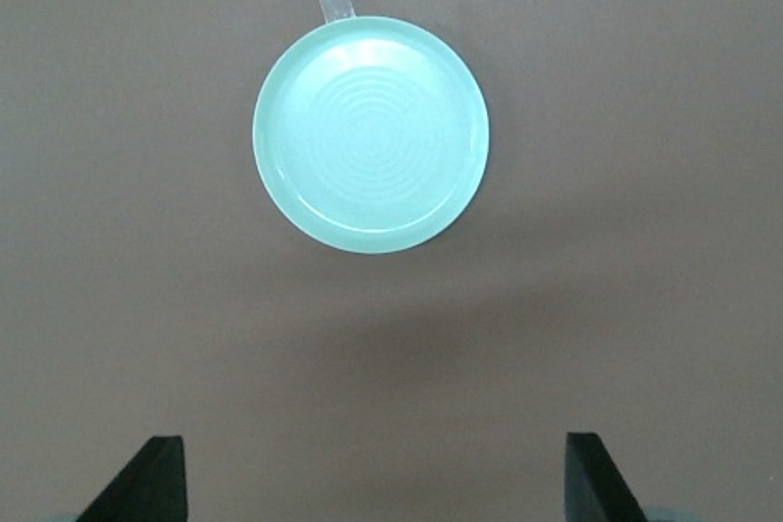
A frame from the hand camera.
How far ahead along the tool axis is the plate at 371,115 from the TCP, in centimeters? 35.8 cm
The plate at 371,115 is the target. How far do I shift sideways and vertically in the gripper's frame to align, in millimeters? 25 mm left / 102 mm up
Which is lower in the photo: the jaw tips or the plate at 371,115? the jaw tips
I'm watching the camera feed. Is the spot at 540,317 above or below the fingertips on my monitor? above
